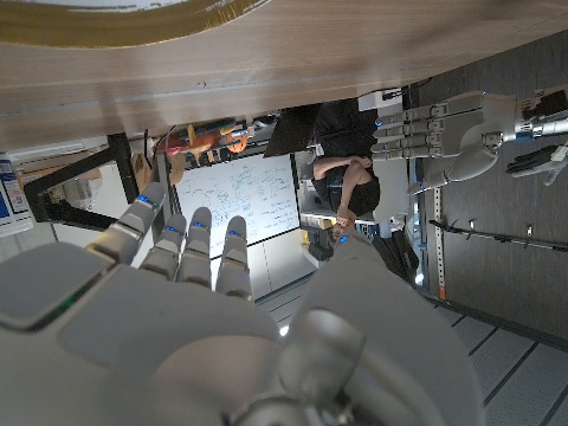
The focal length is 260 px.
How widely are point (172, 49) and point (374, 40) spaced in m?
0.29

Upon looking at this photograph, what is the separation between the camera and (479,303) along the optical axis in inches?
86.58

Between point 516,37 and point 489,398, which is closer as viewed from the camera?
point 516,37

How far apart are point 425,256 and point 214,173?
1.97m

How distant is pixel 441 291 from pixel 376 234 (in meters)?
0.68

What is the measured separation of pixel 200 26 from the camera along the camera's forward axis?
195 millimetres

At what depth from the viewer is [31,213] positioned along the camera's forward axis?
26.65 inches

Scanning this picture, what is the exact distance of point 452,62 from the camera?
74.1 centimetres

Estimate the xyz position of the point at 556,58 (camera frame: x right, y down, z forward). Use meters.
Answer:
(1.352, -0.716, 1.550)

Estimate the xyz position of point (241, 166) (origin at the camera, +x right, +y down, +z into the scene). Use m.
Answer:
(-0.379, -0.377, 2.272)

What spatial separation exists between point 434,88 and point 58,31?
234.5cm

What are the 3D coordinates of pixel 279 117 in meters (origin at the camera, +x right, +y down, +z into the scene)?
(-0.026, -0.391, 1.184)

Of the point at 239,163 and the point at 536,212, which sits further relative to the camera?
the point at 239,163

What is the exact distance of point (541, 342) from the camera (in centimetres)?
192.0

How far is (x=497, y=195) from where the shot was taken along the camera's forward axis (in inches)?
76.52

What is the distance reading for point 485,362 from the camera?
1.83 metres

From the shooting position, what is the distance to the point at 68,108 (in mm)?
329

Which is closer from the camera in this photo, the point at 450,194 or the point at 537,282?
the point at 537,282

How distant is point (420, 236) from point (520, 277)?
26.85 inches

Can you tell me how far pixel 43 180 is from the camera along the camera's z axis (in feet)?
1.88

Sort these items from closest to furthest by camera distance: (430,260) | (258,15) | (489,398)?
(258,15) → (489,398) → (430,260)

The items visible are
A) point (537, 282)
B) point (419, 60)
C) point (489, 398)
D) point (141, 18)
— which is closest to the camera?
point (141, 18)

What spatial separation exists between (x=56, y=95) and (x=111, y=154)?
14.78 inches
